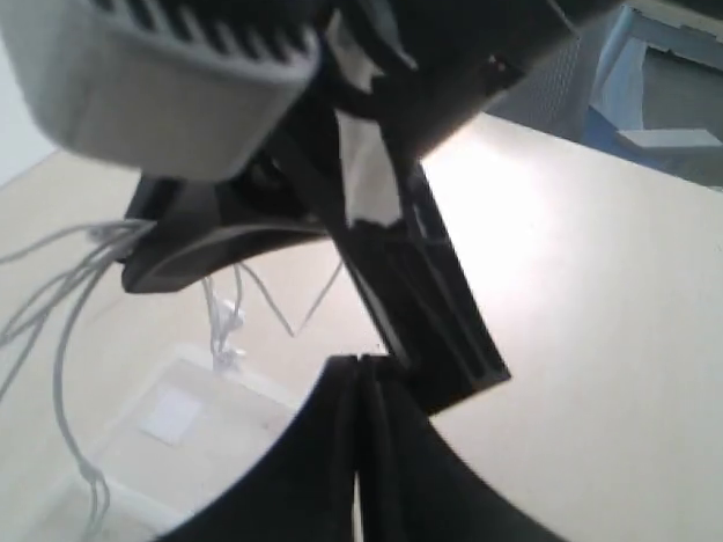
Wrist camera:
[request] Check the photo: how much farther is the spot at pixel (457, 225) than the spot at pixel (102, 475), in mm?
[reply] 223
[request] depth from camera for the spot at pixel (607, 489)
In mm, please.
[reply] 368
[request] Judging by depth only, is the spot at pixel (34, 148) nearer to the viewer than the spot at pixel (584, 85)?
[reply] yes
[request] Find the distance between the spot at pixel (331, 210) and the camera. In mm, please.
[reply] 115
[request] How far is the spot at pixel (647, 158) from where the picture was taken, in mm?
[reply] 854
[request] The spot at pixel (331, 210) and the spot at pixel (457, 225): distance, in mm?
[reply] 431
